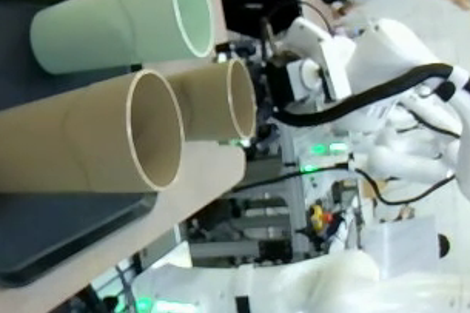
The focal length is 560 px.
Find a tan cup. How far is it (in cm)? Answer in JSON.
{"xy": [100, 137], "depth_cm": 36.1}
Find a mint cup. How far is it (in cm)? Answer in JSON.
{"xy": [154, 17], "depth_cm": 44.4}
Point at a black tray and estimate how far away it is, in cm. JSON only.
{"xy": [19, 233], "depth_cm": 48.9}
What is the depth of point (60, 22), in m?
0.494
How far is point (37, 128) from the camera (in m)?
0.392
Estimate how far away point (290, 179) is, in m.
2.160
